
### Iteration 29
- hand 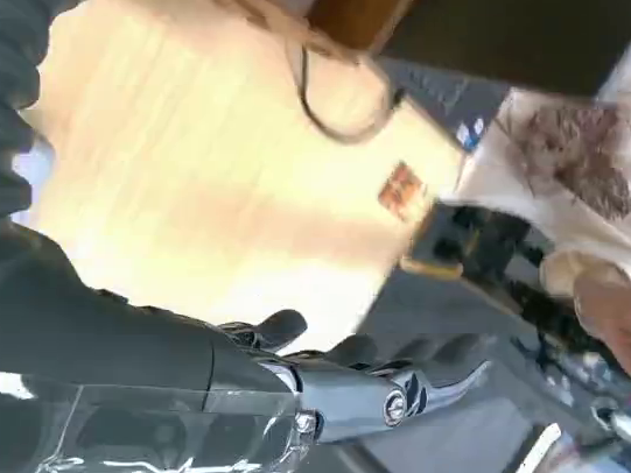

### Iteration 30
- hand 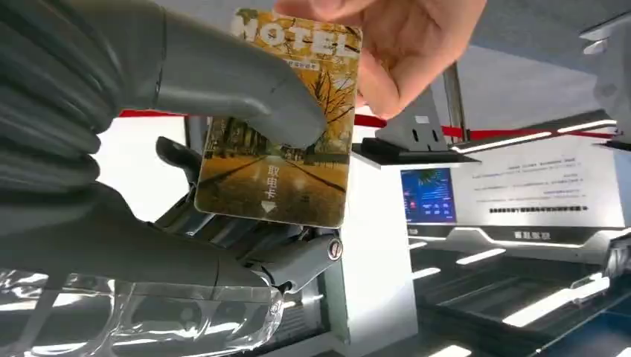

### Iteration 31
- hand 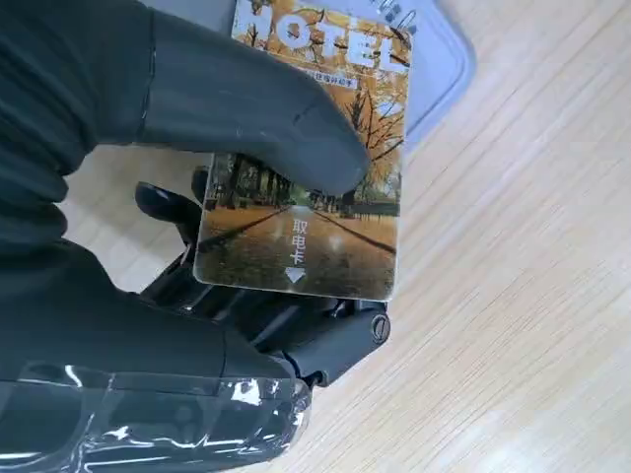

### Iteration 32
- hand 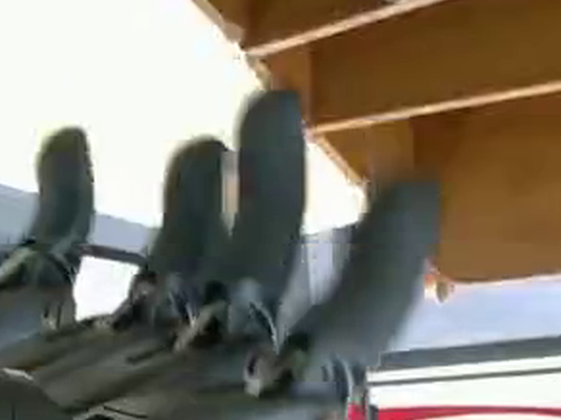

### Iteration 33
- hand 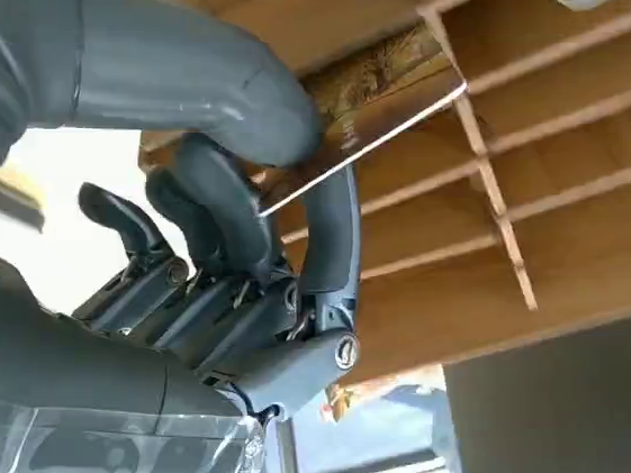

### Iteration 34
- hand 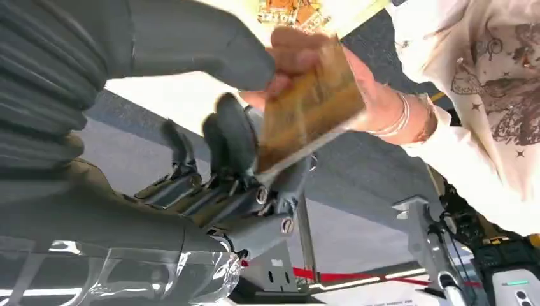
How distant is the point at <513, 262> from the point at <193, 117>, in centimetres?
154.3 cm
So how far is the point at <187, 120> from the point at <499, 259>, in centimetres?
155.0 cm
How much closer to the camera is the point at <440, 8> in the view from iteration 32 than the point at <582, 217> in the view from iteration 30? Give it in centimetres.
406.4 cm
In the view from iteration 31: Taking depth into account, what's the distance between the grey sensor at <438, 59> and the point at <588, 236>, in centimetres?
13.3 cm
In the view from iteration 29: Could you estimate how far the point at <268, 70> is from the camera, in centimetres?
39.4 cm
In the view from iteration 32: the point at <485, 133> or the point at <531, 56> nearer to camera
The point at <531, 56>
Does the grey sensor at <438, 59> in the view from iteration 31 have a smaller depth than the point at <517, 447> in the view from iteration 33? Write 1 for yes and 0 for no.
1
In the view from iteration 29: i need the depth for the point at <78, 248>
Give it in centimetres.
36.7 cm
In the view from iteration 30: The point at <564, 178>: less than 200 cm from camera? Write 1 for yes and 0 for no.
0
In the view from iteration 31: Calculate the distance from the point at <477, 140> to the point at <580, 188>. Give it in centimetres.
6.6 cm
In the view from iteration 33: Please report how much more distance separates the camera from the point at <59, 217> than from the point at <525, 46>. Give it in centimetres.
17.1 cm
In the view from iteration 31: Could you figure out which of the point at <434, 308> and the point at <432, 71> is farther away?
The point at <434, 308>
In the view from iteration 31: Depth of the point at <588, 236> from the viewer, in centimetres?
21.5 cm
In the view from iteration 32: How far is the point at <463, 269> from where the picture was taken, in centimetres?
21.8 cm
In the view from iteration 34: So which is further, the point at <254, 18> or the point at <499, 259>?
The point at <499, 259>
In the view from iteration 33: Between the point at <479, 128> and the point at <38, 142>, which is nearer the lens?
The point at <479, 128>
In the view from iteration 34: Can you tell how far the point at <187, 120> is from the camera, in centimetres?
57.2 cm
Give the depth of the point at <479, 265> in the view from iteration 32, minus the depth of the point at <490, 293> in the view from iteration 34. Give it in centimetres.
-103.4 cm
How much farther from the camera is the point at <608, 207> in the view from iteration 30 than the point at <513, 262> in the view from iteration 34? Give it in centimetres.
278.6 cm
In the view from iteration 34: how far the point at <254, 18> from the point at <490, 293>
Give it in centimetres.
157.7 cm
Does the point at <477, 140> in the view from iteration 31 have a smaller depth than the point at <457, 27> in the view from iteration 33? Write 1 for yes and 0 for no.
0
